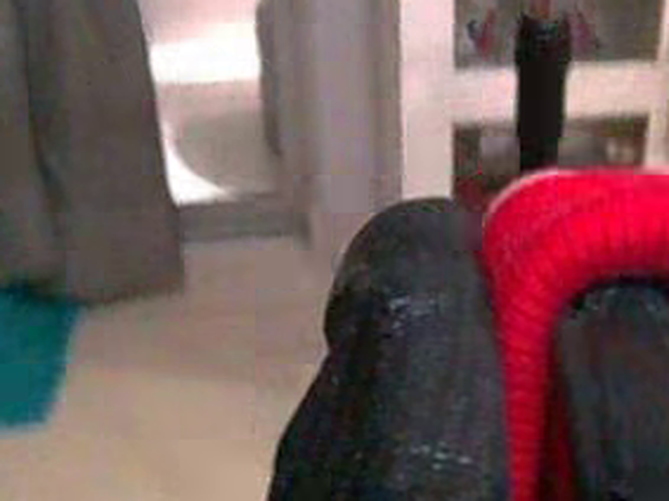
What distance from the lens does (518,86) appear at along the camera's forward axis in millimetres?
521

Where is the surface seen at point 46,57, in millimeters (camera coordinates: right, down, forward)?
(-363, -245, 1236)

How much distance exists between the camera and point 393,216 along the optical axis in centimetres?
8.3

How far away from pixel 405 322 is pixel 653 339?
0.017 m

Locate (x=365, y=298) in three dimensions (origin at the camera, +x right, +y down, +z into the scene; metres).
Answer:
(0.002, 0.003, 0.070)

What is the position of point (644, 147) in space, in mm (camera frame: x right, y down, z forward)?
(373, -123, 1125)

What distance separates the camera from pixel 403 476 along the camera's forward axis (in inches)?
2.33

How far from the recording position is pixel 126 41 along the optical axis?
1241 millimetres

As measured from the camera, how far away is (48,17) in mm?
1205

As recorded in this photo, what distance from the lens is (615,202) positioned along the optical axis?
71 mm

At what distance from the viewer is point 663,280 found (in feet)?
0.231

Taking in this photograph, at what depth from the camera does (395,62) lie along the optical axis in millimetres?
1055

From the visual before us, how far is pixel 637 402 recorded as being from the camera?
0.061 m
